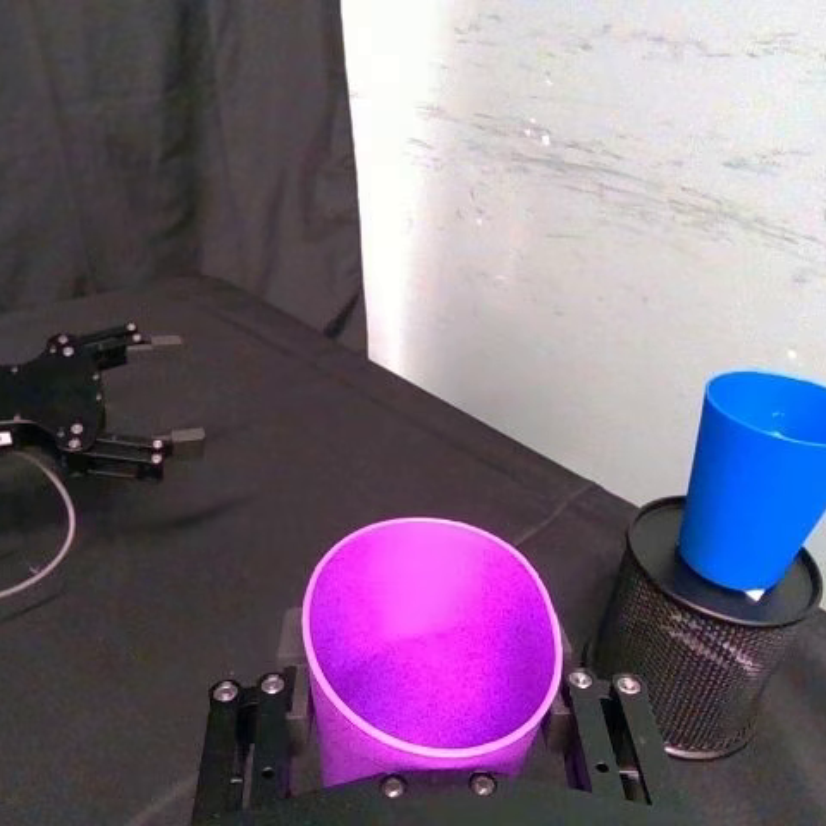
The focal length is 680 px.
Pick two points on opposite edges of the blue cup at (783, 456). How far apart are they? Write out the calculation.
True span ~ 9.4 cm
Opposite edges: (760, 588), (797, 378)
Apparent span = sqrt((797 - 760)**2 + (588 - 378)**2) = 213 px
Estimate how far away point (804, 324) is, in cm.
61.3
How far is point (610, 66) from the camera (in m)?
0.68
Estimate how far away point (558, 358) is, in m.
0.85
